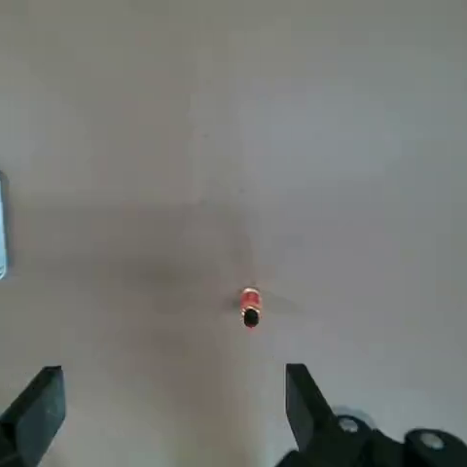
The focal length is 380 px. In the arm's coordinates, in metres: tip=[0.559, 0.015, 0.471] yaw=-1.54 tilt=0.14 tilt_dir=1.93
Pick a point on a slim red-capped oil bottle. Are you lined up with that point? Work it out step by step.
Slim red-capped oil bottle: pixel (251, 307)
Where the gripper would land: (231, 223)
Offset right in the image: about 0.034 m
Offset up in the image: about -0.121 m
Image right, in the arm's axes = (cos(yaw), sin(yaw)) = (cos(-1.54), sin(-1.54)) = (0.031, -1.000)
Image up, in the arm's axes = (-sin(yaw), cos(yaw)) = (1.000, 0.031)
Move = offset right * image right + offset up * image up = 0.034 * (0.031, -1.000) + (-0.121) * (1.000, 0.031) = (-0.120, -0.038) m
Goal = tip + move = (0.559, 0.015) + (-0.120, -0.038) = (0.439, -0.023) m
Distance to move = sqrt((-0.120)^2 + (-0.038)^2) = 0.126 m
Lined up (within 0.02 m)? 0.126 >= 0.02, so no
